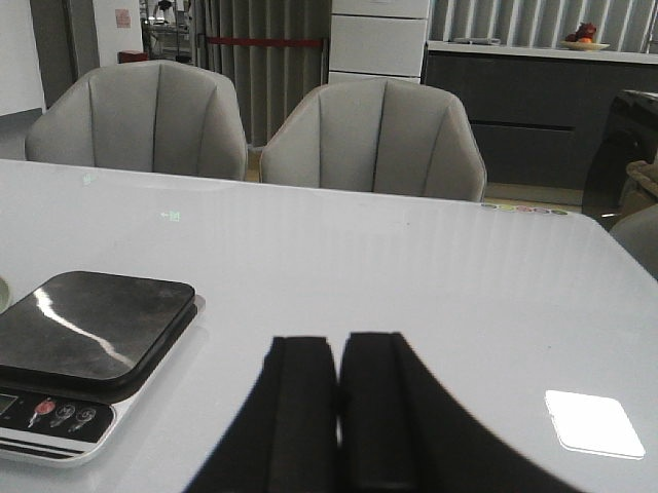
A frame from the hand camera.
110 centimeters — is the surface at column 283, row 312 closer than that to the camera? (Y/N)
Y
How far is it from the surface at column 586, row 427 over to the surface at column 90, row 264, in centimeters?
about 51.7 centimeters
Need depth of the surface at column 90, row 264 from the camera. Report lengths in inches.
about 23.0 inches
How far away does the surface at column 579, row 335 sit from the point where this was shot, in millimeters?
about 497 millimeters
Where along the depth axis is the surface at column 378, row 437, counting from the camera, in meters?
about 0.078 meters
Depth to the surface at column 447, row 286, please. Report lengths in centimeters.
about 58.0 centimeters
